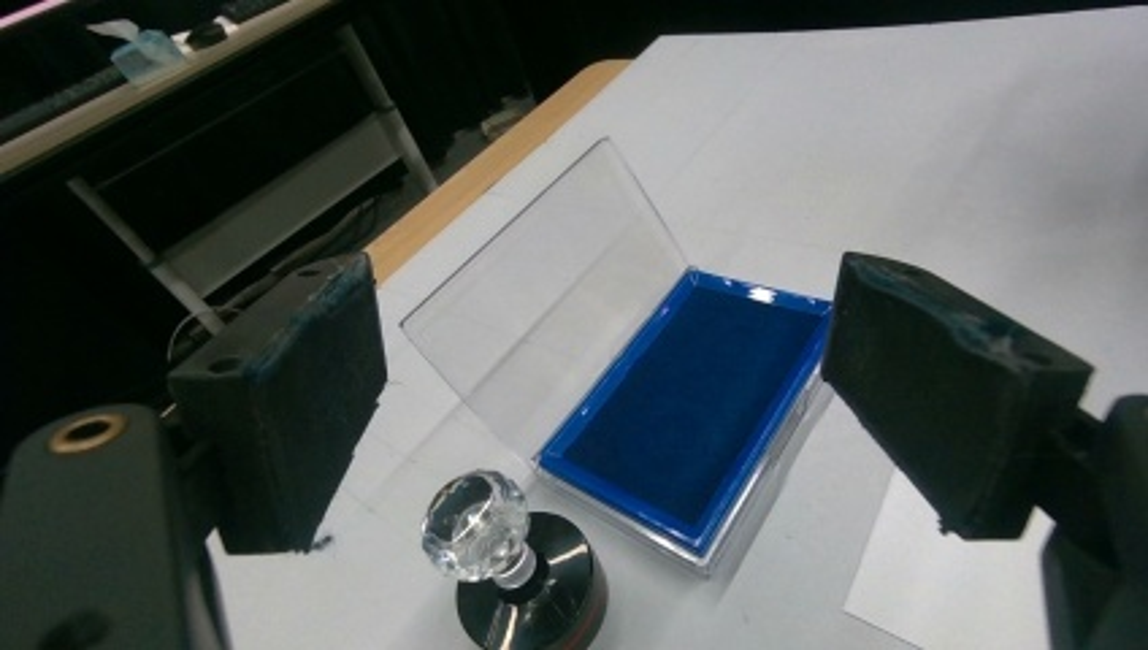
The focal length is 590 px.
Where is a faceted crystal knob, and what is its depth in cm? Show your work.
Location: (475, 524)
Edge pixels: (479, 472), (479, 580)
Size in the image = 580 - 472 = 108 px
True size ~ 3.2 cm
Depth = focal length * true size / size in the image = 590 * 3.2 / 108 = 17.5 cm
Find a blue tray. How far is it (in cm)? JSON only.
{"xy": [659, 445], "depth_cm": 24.4}
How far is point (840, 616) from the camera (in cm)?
19.3
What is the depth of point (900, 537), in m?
0.20
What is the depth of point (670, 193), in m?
0.40
